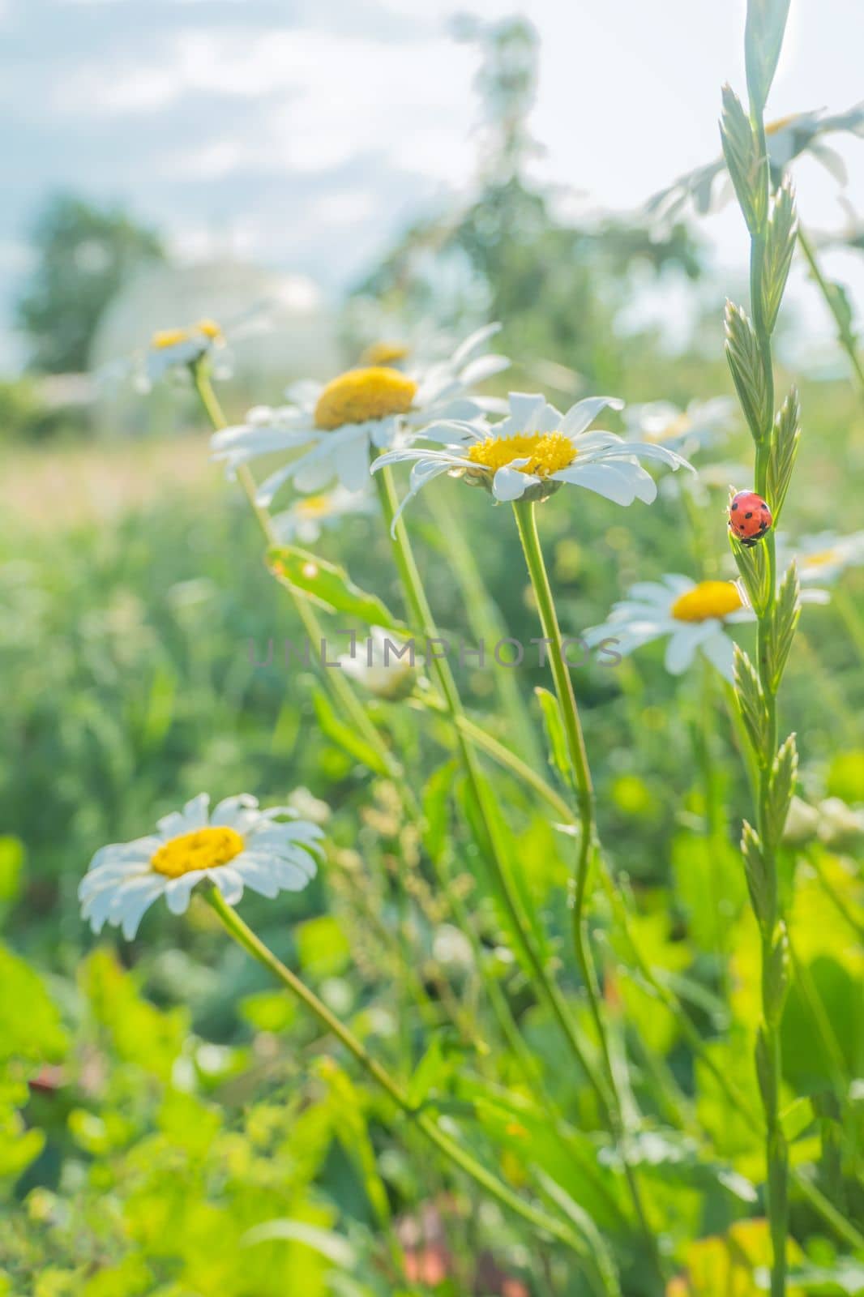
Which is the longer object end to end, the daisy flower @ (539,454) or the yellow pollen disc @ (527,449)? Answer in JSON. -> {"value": "daisy flower"}
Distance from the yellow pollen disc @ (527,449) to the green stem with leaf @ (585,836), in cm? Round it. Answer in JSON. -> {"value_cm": 6}
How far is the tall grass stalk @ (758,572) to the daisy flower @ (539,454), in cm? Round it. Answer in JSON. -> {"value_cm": 5}
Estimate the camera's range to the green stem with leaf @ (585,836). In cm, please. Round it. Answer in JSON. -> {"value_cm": 25}
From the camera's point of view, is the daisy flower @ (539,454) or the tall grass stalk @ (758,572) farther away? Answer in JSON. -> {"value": "daisy flower"}
